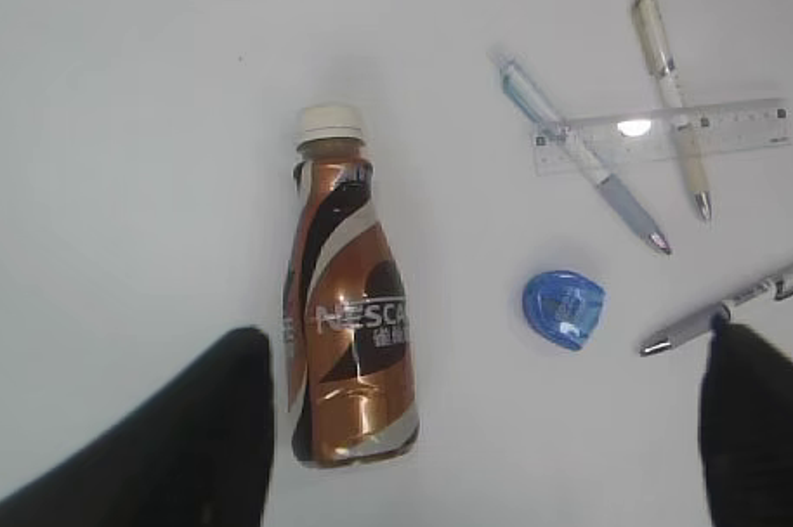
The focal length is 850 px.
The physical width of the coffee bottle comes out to 2.1 in.
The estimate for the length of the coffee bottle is 6.3 in.
